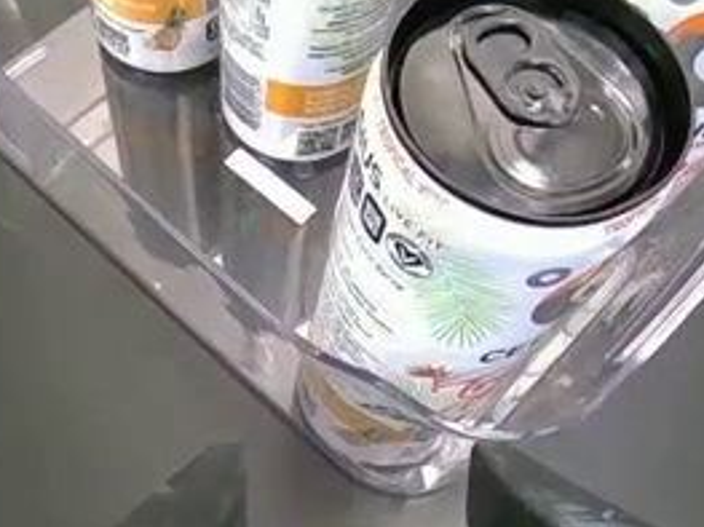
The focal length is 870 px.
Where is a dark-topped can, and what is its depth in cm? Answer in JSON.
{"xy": [523, 105], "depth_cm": 15.0}
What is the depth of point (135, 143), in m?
0.333
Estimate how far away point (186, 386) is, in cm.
29.7
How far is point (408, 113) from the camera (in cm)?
15.0
